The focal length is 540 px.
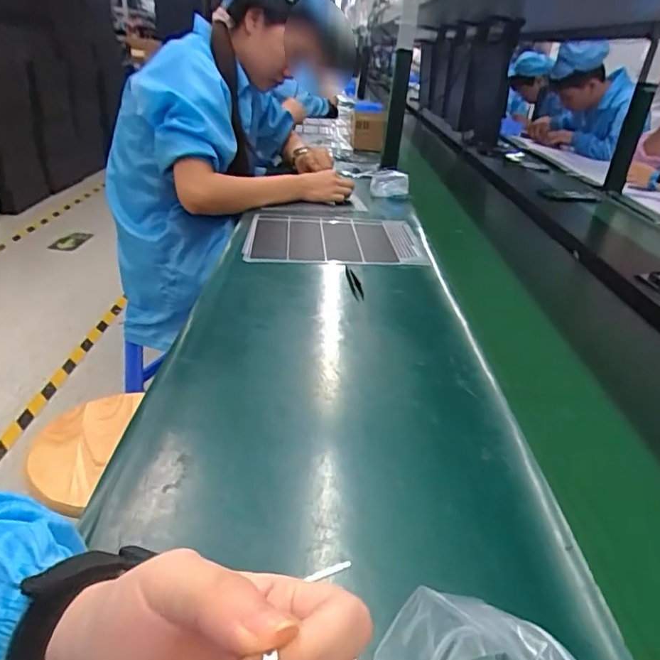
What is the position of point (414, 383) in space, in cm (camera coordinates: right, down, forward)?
(9.1, 5.9, 57.2)

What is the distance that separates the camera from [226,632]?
150 millimetres

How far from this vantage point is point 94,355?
6.220 ft

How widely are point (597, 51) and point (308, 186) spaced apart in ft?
5.658

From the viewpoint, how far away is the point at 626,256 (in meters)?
1.310

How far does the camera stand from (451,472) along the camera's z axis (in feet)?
1.491

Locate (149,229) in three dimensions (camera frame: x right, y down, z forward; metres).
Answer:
(-0.404, -0.225, 1.234)

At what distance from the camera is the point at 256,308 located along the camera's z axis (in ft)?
2.380

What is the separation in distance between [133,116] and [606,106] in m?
2.150

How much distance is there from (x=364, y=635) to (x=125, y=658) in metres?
0.082

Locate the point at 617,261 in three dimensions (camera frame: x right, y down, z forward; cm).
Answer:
(72.7, -17.4, 132.8)

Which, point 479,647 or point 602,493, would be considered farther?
point 602,493

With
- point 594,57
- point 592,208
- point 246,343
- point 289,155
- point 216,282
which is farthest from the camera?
point 594,57

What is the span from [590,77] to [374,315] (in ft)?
7.290

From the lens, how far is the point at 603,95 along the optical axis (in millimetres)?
2392

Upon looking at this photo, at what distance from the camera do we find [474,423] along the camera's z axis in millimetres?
508

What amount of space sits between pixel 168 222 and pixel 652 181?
1.577 m

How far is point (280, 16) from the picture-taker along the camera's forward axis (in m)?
1.227

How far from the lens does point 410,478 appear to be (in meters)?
0.456

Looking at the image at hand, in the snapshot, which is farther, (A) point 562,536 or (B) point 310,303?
(B) point 310,303

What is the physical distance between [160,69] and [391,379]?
855mm

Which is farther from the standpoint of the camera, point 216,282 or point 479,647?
point 216,282

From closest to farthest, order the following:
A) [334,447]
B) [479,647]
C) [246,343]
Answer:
[479,647]
[334,447]
[246,343]
